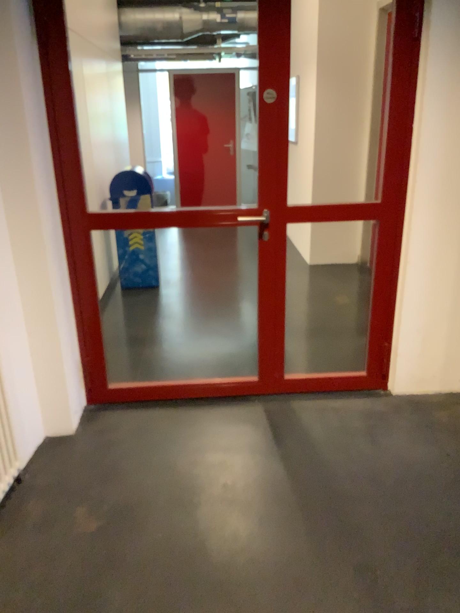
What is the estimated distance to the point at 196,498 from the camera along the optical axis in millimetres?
2199

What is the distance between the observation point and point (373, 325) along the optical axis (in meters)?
2.91

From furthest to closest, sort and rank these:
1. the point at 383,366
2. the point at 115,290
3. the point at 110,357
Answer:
the point at 115,290
the point at 110,357
the point at 383,366

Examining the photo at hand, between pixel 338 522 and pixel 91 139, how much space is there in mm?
3467

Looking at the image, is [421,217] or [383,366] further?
[383,366]

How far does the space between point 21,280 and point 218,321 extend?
1941 mm

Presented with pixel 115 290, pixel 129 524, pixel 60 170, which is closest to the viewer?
pixel 129 524

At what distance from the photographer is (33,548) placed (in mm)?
1974

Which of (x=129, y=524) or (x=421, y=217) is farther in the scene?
(x=421, y=217)

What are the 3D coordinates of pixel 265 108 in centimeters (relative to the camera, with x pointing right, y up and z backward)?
(18, 92, -246)

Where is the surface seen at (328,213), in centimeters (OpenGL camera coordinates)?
(51, 45, -267)

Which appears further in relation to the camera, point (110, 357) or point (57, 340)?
point (110, 357)

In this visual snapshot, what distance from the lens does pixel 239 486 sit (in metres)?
2.26

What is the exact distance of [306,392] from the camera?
117 inches

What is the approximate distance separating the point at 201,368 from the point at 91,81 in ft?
8.85

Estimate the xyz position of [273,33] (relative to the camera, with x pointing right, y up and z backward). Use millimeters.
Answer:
(200, 1207, -2342)

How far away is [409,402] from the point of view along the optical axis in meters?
2.89

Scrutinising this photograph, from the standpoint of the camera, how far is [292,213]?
2.65 metres

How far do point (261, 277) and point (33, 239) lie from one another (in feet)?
3.76

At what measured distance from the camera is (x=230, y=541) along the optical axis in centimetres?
198

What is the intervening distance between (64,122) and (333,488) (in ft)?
6.74

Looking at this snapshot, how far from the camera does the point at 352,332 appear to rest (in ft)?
12.5

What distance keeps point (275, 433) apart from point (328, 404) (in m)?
0.41
